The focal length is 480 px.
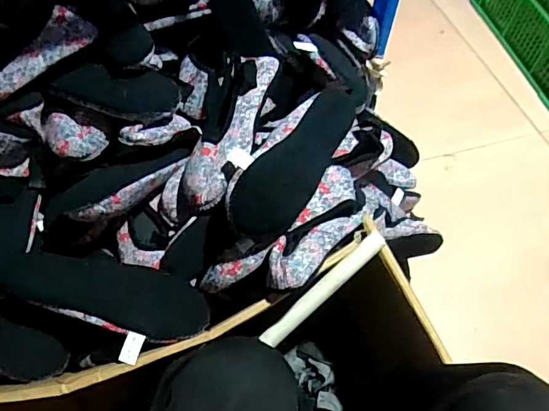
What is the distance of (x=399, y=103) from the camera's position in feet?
4.232

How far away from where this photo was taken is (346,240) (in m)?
0.655

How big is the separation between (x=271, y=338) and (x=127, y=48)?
45.7cm

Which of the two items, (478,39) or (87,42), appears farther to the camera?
(478,39)

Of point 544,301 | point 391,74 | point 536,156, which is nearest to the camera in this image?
point 544,301

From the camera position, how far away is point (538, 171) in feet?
3.760

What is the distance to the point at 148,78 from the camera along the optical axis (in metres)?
0.699

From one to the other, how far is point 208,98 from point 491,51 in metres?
1.106

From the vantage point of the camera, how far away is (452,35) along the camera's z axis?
1485 mm

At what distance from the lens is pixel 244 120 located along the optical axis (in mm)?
667

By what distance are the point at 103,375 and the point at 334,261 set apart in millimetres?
319

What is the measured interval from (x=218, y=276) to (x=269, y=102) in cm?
30.1

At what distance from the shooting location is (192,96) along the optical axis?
709mm

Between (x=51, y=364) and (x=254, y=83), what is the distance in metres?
0.472

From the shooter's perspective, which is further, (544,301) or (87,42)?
(544,301)

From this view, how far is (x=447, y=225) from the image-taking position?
1056mm

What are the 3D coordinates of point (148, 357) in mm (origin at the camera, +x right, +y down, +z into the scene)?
(-151, 181, 568)

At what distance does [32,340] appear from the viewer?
63.1cm

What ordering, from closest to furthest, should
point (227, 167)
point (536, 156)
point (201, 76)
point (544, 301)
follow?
1. point (227, 167)
2. point (201, 76)
3. point (544, 301)
4. point (536, 156)

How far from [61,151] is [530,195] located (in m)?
0.976

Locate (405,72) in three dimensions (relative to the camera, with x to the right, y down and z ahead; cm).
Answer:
(37.5, -37.8, 136.1)

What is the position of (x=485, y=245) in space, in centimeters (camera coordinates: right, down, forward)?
(45.2, 8.6, 102.1)
